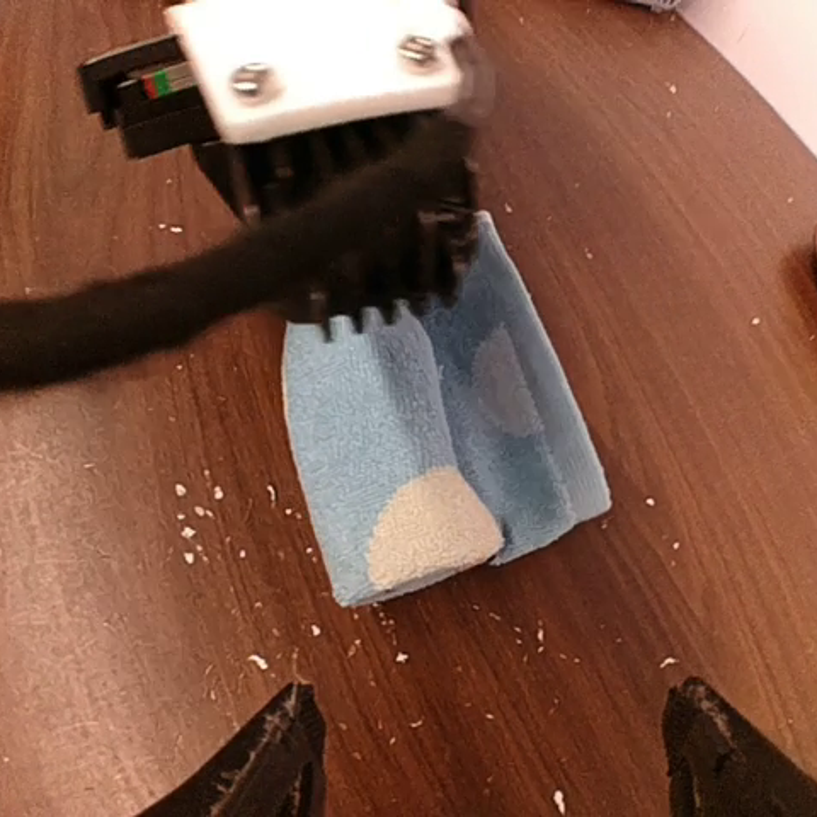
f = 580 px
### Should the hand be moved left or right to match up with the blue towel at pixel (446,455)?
left

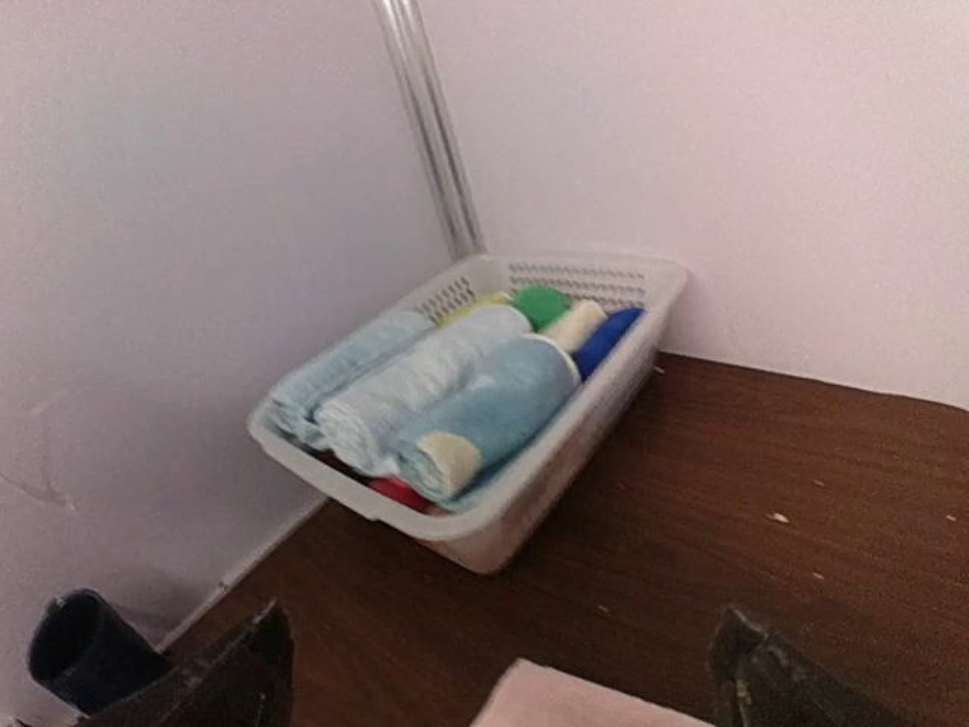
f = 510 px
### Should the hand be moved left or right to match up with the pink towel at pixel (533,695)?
right

